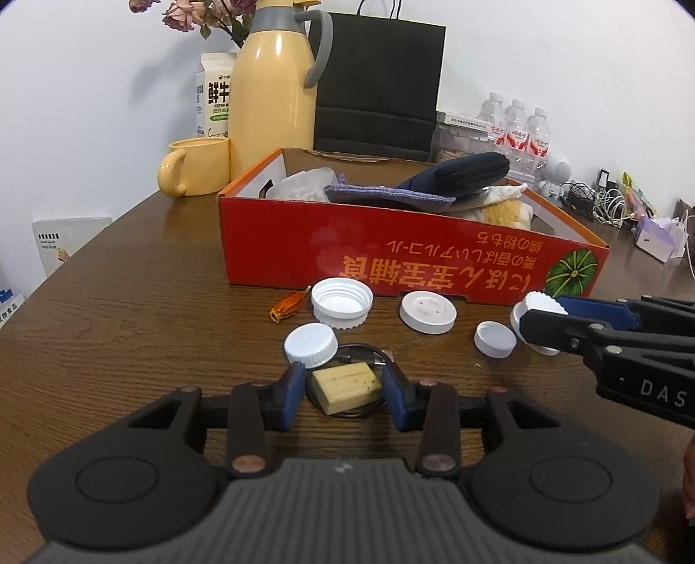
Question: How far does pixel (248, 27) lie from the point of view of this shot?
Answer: 0.432 meters

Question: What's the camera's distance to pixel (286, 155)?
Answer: 0.392 meters

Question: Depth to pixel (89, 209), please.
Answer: 0.719 meters

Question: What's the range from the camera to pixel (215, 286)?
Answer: 0.238 meters

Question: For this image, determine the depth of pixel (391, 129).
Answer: 0.551 meters

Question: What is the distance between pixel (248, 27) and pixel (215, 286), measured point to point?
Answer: 0.525 meters

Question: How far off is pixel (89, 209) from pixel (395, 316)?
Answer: 0.968 meters

